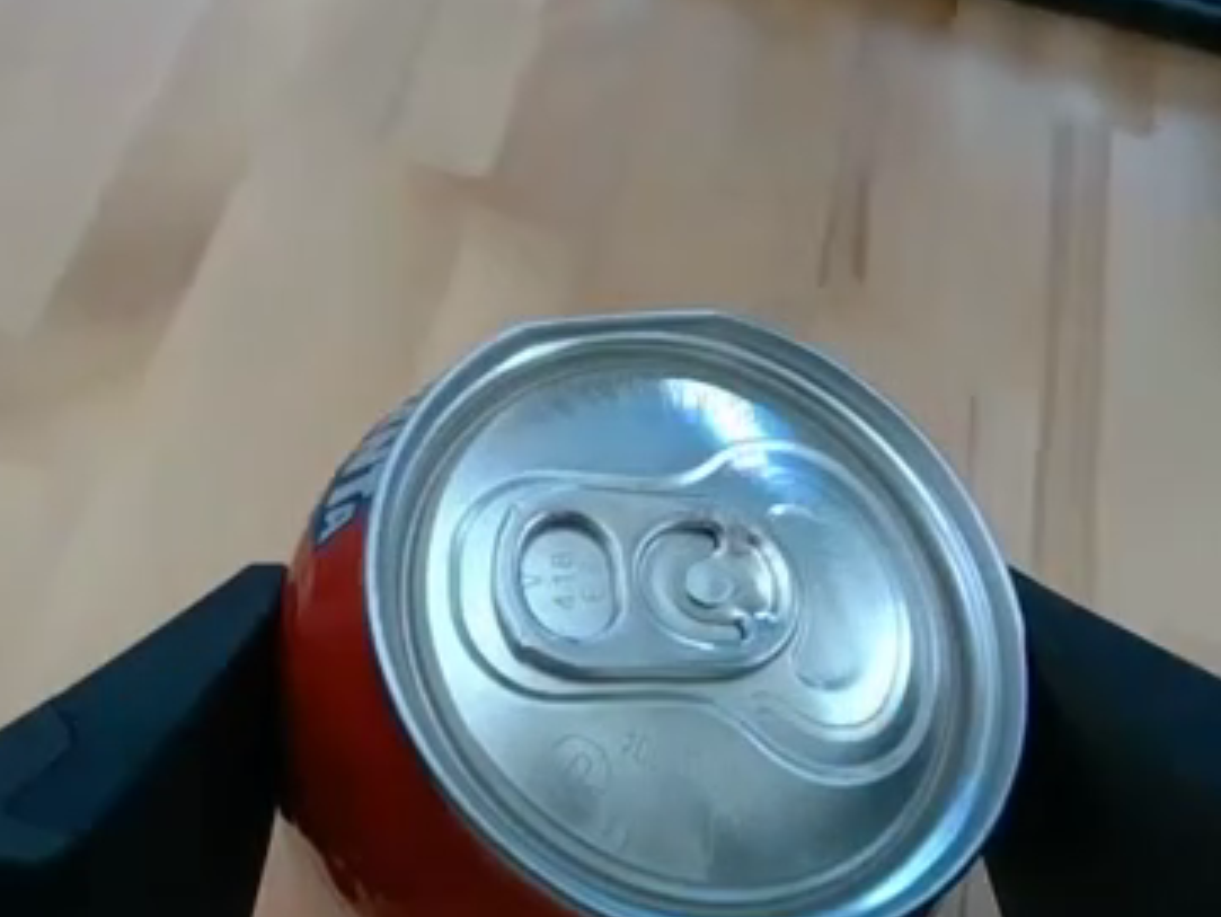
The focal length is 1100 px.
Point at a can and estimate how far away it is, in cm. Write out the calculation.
Location: (654, 651)
Opposite edges: (285, 664), (1023, 664)
Span in the image = 1023 - 285 = 738 px
Physical span: about 5.7 cm
Distance from the camera = focal length * physical span / span in the image = 1100 * 5.7 / 738 = 8.5 cm
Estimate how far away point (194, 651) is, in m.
0.084
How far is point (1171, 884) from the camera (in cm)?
6.4
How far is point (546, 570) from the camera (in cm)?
8.4
